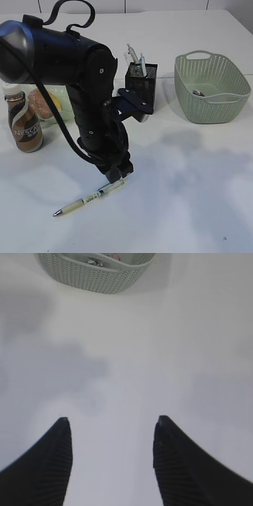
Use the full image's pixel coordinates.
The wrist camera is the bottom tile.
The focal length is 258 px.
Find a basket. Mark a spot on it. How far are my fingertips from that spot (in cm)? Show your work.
Where the fingertips would meet: pixel (111, 423), depth ≈ 12.1 cm
Basket: pixel (98, 274), depth ≈ 30.8 cm
Forward = object depth - fingertip depth = 30.8 - 12.1 = 18.7 cm
Right of the fingertips ≈ -1.8 cm
Down from the fingertips ≈ -13.8 cm
Total distance = sqrt(forward^2 + right^2 + down^2) = sqrt(18.7^2 + (-1.8)^2 + (-13.8)^2) = 23.3 cm
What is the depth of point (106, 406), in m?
0.338
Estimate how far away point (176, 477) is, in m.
0.088
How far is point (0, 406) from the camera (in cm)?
31.1
